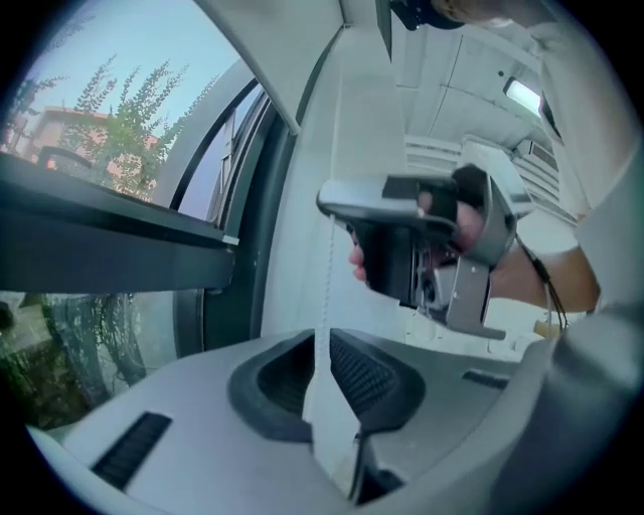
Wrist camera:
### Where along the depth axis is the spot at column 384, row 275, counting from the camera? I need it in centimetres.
13.6cm

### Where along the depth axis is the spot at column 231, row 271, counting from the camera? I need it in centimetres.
24.7cm

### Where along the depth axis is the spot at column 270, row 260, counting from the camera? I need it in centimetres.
27.4cm

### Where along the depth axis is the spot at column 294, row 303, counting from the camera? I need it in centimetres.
25.8cm

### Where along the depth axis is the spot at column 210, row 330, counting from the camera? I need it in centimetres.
25.0cm

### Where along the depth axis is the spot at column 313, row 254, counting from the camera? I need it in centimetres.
26.0cm

